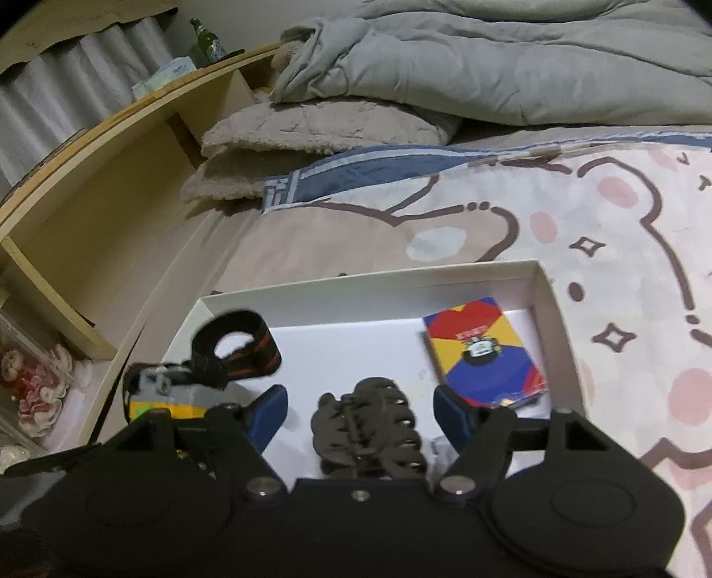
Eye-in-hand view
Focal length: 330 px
In this image, the depth of the cartoon-print bedsheet at x=623, y=222 is roughly 9.7 in.
Comparing how far pixel x=566, y=220 and the white box at x=548, y=295 are from the camera, the farther is pixel x=566, y=220.
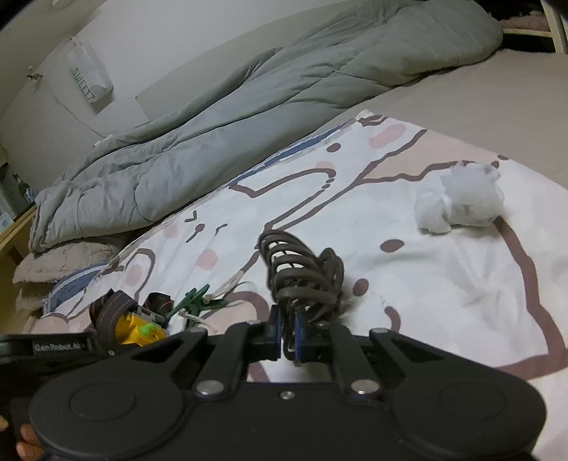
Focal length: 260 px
In this image, the depth of the clothespin at x=193, y=301 is roughly 10.2 in.
Comparing how far the headlamp at x=139, y=327 and the bedsheet at x=426, y=283 are from the camera, the farther is the headlamp.
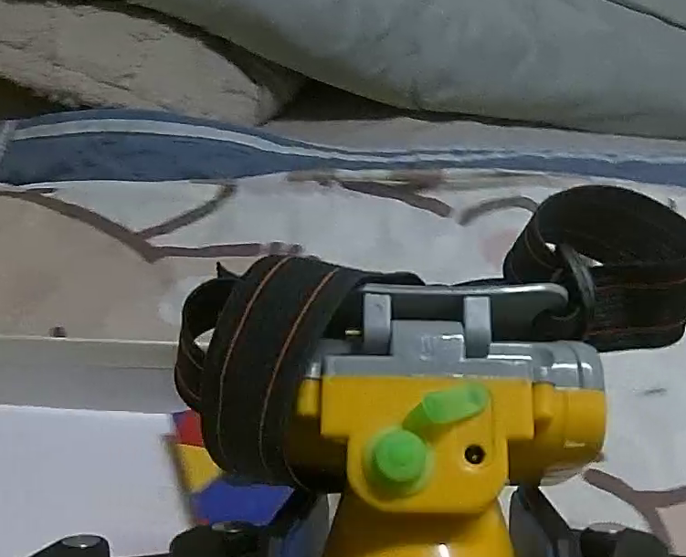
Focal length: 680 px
In this image, the depth of the headlamp at x=422, y=449 is roughly 4.3 in.
Comparing how far pixel x=394, y=363 and pixel x=607, y=8 are from the camera, the farther is pixel x=607, y=8.
